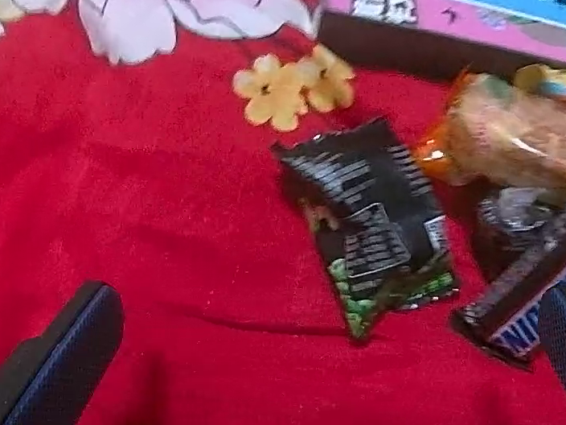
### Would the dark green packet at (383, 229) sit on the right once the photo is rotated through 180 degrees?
No

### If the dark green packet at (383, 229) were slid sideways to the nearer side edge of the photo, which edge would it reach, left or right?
Right

